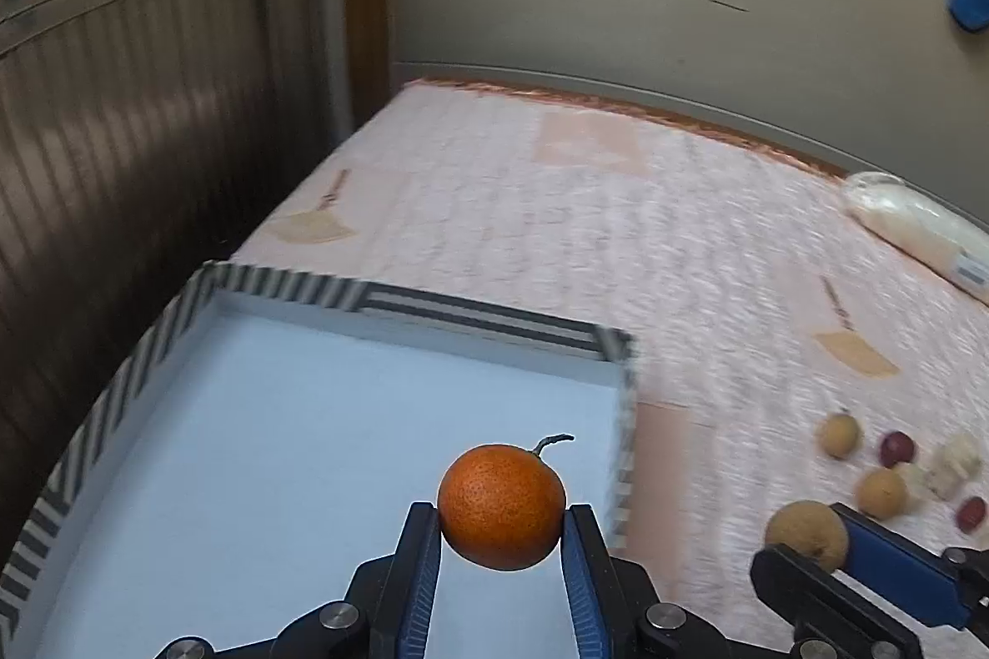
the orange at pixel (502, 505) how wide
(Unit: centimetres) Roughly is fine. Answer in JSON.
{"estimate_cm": 3}
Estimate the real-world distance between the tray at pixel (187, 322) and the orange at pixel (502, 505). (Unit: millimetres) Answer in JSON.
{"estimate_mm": 209}
